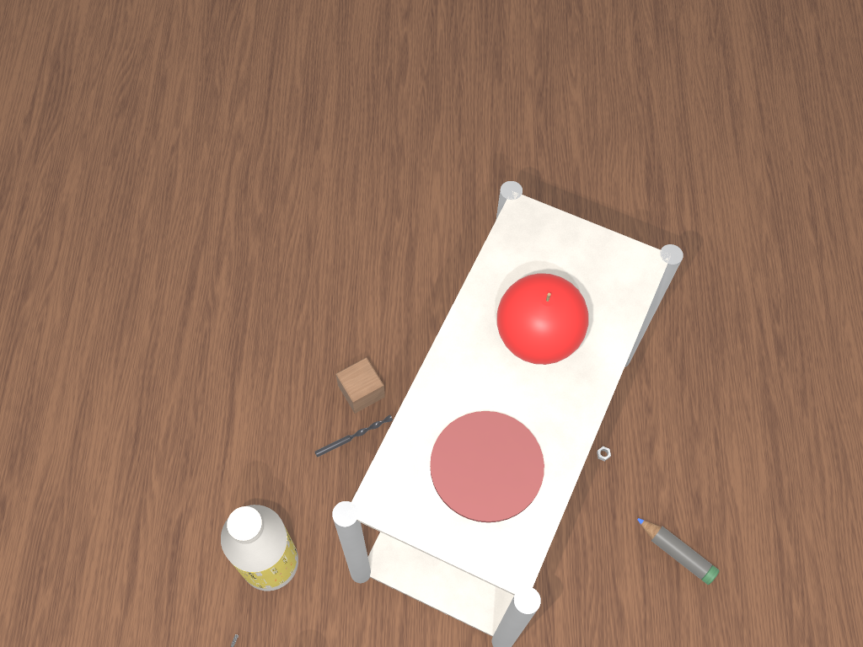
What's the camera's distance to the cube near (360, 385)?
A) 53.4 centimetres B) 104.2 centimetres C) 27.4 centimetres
B) 104.2 centimetres
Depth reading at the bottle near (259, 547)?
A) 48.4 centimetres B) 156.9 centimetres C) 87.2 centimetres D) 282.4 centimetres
C) 87.2 centimetres
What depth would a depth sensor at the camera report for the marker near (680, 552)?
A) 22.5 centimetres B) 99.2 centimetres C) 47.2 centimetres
B) 99.2 centimetres
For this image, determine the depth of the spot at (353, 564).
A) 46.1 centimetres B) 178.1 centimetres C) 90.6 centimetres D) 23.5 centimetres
C) 90.6 centimetres
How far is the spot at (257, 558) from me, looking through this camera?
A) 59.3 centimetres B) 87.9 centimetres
B) 87.9 centimetres
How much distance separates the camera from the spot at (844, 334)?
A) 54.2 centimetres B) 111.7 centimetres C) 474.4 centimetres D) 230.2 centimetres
B) 111.7 centimetres
